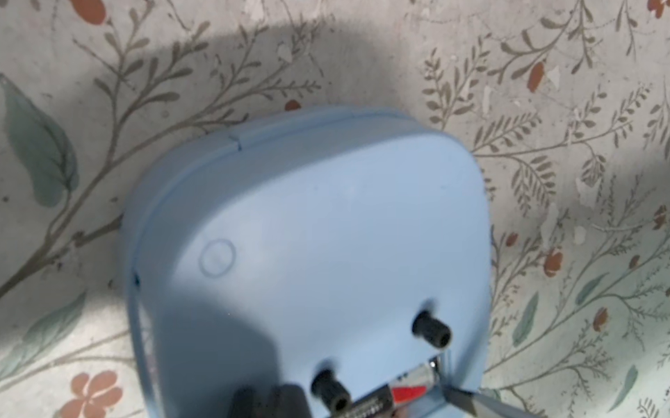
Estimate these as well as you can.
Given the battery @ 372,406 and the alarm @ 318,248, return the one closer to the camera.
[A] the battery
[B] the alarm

[B]

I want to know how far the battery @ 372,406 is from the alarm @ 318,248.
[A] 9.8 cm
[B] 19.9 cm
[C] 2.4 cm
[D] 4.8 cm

[D]

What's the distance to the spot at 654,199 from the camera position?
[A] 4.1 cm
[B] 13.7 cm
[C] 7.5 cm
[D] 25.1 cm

[D]

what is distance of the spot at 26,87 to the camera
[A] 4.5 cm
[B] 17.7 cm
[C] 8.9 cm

[C]

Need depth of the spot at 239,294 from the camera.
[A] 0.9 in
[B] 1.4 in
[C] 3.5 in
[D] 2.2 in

[C]

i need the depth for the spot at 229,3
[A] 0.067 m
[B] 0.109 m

[B]

